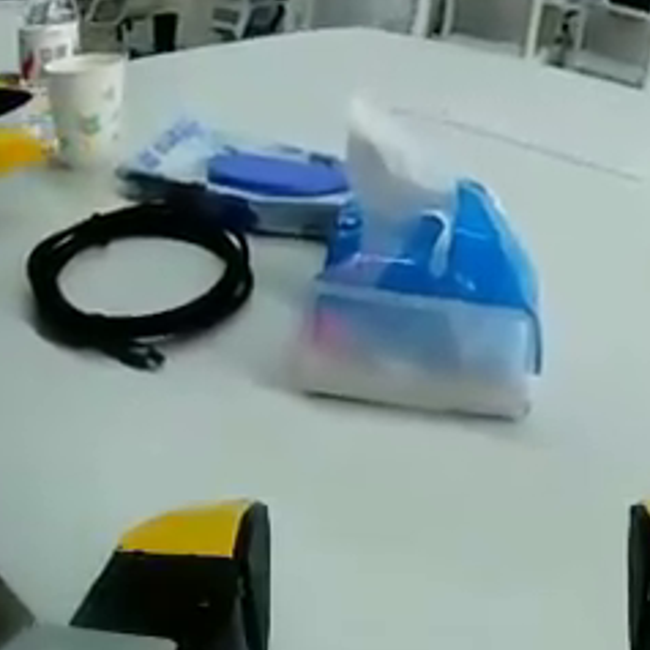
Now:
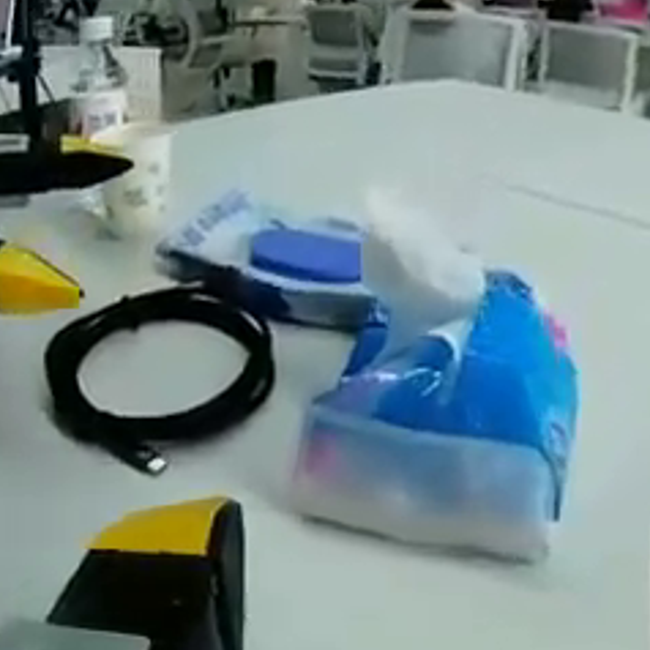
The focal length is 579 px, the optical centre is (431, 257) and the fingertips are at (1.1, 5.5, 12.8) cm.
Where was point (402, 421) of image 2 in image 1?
[403, 289]
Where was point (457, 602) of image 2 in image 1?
[457, 456]
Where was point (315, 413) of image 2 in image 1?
[317, 290]
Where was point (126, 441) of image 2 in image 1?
[118, 340]
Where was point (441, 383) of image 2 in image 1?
[433, 257]
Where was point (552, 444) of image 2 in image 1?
[533, 306]
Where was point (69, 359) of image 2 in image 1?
[48, 271]
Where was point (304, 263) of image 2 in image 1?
[266, 179]
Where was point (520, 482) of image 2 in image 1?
[507, 340]
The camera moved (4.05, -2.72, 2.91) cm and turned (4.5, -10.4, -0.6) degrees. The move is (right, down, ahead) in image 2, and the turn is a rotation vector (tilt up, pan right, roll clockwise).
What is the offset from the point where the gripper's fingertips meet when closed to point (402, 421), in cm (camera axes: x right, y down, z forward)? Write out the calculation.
Match in image 1: (403, 289)
Lens distortion: small
Corrected for the turn = (403, 289) rotated by (-4.5, 10.4, 0.6) degrees = (508, 336)
Disparity in x = 508 - 402 = 106 px
Pixels from centre = 508 - 431 = 77 px
Depth = (focal length · move right - pixels from centre · move ahead) / disparity = (579 · 4.05 - 77 · 2.91) / 106 = (2344.95 - 224.07) / 106 = 2120.88 / 106 = 20.0 cm
Right of the camera ≈ -1.0 cm
Down from the camera ≈ 5.9 cm
From the fingertips = (right, down, depth) - fingertips = (-1.0, 5.9, 20.0) - (1.1, 5.5, 12.8) = (-2.1, 0.4, 7.2) cm
If I closed now, would that point be between the fingertips? no
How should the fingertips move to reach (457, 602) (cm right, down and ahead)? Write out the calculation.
Match in image 1: (457, 456)
Lens distortion: large, but it has little effect on this depth
Corrected for the turn = (457, 456) rotated by (-4.5, 10.4, 0.6) degrees = (564, 515)
Disparity in x = 564 - 457 = 107 px
Pixels from centre = 564 - 431 = 133 px
Depth = (focal length · move right - pixels from centre · move ahead) / disparity = (579 · 4.05 - 133 · 2.91) / 107 = (2344.95 - 387.03) / 107 = 1957.92 / 107 = 18.3 cm
Right of the camera ≈ 0.9 cm
Down from the camera ≈ 12.5 cm
From the fingertips = (right, down, depth) - fingertips = (0.9, 12.5, 18.3) - (1.1, 5.5, 12.8) = (-0.2, 7.0, 5.5) cm
If I closed now, would that point be between the fingertips? no
